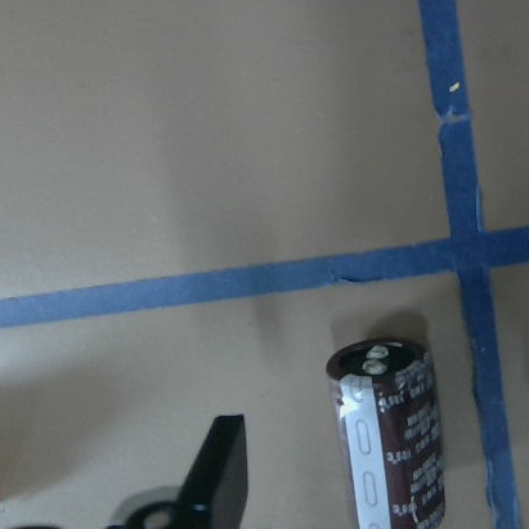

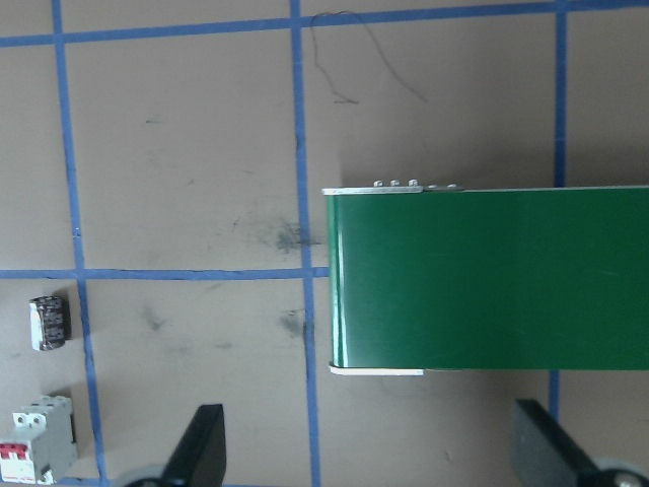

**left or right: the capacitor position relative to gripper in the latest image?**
Left.

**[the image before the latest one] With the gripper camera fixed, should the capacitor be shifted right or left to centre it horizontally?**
Left.

